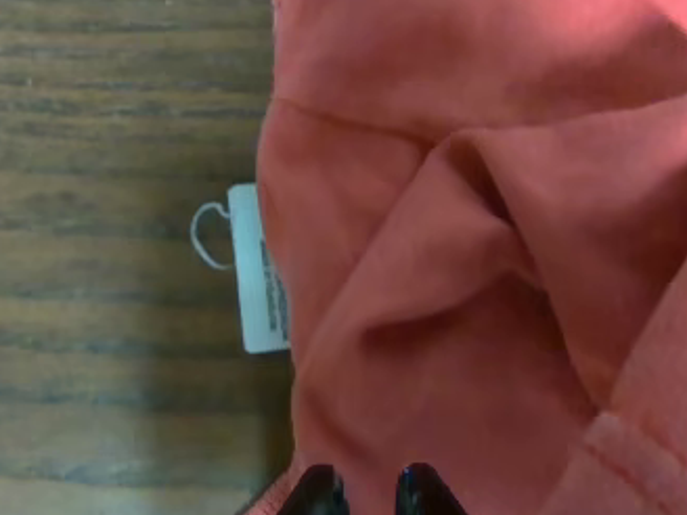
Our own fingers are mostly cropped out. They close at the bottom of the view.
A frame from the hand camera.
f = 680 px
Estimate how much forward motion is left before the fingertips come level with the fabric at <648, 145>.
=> About 1.6 in.
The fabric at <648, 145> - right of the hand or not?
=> yes
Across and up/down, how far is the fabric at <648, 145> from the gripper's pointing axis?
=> 1.9 in to the right; 1.5 in up.
